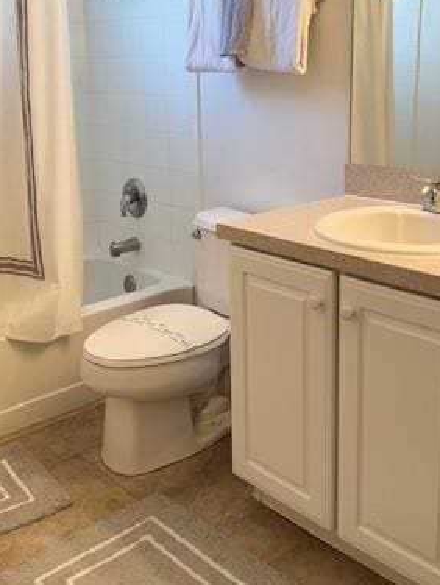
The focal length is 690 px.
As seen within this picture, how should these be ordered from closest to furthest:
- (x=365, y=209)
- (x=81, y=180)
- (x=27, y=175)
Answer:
(x=365, y=209)
(x=27, y=175)
(x=81, y=180)

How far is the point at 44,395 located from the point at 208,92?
128cm

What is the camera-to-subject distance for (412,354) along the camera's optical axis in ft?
4.91

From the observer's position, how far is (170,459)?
2.35 metres

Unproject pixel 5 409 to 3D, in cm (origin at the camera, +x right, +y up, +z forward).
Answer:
(-76, -41, 255)

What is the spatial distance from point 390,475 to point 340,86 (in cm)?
116

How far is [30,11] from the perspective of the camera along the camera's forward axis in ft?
7.28

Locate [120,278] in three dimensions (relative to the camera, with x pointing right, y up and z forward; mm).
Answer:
(-456, 69, 3229)

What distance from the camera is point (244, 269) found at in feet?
6.02

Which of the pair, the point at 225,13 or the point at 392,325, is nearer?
the point at 392,325

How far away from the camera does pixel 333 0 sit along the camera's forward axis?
6.65 feet

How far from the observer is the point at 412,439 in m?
1.55

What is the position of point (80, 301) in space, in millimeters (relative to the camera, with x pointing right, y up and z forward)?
(-507, -30, 2562)

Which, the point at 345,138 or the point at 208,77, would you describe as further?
the point at 208,77

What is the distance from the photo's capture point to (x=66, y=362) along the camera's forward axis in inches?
105

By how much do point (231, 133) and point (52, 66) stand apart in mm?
676

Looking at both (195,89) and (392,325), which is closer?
(392,325)

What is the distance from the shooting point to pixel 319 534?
196 cm

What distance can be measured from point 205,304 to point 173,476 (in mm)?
642

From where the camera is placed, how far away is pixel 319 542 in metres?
1.98

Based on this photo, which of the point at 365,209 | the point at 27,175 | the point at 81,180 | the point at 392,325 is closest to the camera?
the point at 392,325

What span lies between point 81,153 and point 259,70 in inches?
50.9

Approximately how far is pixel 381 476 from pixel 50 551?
928mm
